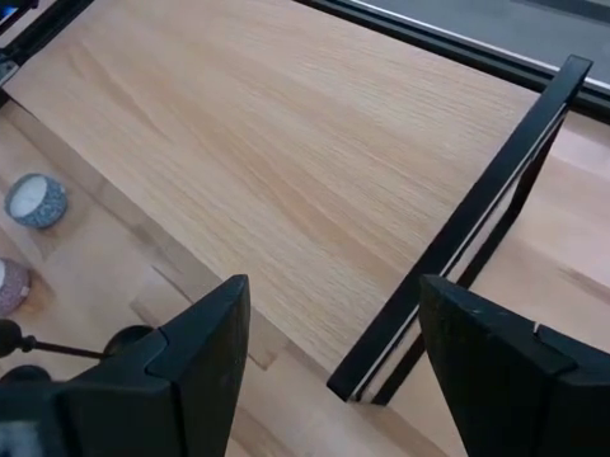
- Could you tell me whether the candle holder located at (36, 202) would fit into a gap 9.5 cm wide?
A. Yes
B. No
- A. Yes
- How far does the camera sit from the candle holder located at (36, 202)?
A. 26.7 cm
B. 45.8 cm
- B. 45.8 cm
